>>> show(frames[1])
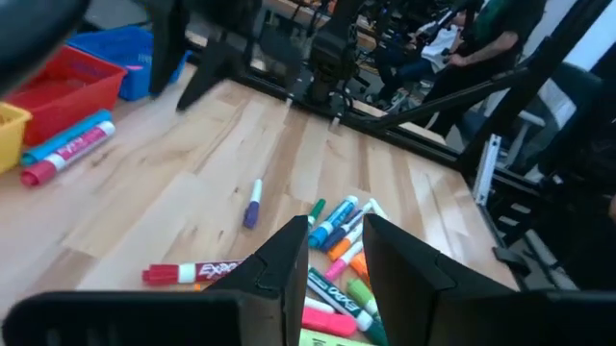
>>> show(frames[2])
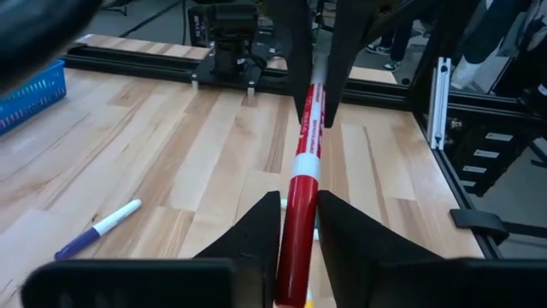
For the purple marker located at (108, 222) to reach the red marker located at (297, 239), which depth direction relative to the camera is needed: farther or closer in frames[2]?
closer
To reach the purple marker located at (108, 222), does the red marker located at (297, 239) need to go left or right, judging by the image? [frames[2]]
left
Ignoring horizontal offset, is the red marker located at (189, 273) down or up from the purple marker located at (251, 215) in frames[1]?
down
